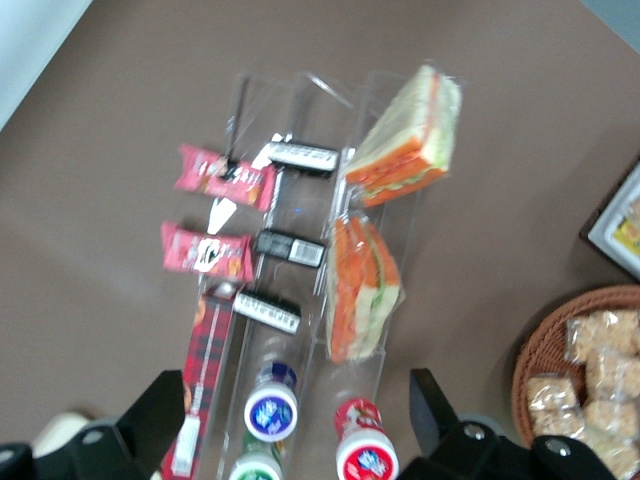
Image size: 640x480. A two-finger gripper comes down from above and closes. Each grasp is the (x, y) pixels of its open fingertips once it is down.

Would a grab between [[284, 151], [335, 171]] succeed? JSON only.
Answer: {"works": false, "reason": "finger_hits_object"}

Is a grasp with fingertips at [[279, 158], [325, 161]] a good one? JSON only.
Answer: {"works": false, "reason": "too_narrow"}

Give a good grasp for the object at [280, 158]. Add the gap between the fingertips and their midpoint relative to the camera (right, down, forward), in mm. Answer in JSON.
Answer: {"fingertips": [[297, 182], [306, 136]], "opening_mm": 52, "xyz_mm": [-24, -90, 430]}

